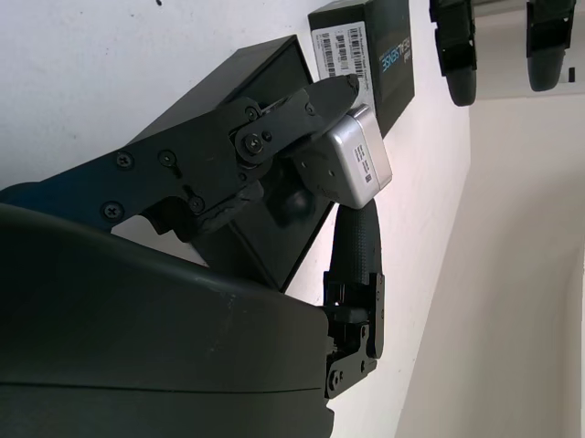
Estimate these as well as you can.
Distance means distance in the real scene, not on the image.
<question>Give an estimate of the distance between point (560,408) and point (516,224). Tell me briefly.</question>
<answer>~364 millimeters</answer>
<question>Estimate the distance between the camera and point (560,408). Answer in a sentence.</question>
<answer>It's about 542 millimeters away.</answer>
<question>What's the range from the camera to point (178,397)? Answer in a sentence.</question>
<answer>The camera is 61 millimeters from point (178,397).</answer>
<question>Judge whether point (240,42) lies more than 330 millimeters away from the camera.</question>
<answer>no</answer>
